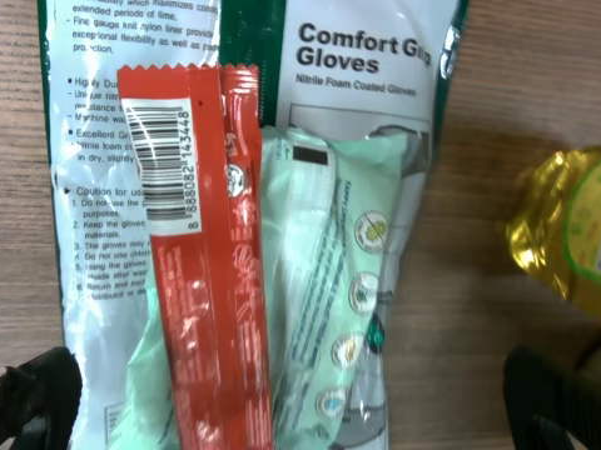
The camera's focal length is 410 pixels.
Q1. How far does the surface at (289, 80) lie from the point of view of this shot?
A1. 13.4 cm

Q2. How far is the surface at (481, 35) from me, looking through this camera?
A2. 15.5 cm

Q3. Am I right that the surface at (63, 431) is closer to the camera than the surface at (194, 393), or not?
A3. yes

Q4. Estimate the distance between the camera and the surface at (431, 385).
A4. 18.8 cm

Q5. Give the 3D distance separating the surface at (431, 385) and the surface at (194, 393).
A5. 12.0 cm

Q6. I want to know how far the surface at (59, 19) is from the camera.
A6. 11.8 cm

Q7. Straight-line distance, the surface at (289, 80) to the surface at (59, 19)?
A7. 7.1 cm

